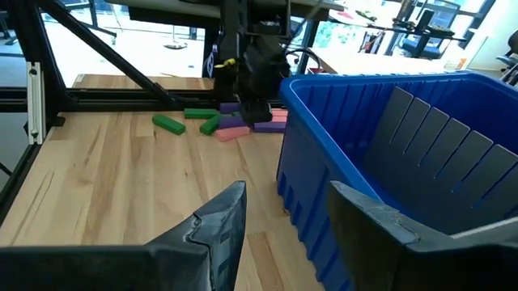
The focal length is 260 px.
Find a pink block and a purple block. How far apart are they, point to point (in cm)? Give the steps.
Pink block: pixel (225, 134), depth ≈ 57.4 cm
Purple block: pixel (229, 108), depth ≈ 65.2 cm
Difference in the image plane ≈ 6.8 cm
Depth difference = 65.2 − 57.4 = 7.8 cm
Total distance = √(difference in the image plane² + depth difference²) = √(6.8² + 7.8²) = 10.3 cm
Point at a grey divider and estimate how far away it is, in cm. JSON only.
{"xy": [435, 165], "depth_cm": 41.3}
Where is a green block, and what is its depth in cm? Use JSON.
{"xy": [163, 121], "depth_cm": 56.4}
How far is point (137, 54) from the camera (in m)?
2.585
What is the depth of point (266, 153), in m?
0.565
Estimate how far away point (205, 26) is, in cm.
88.2
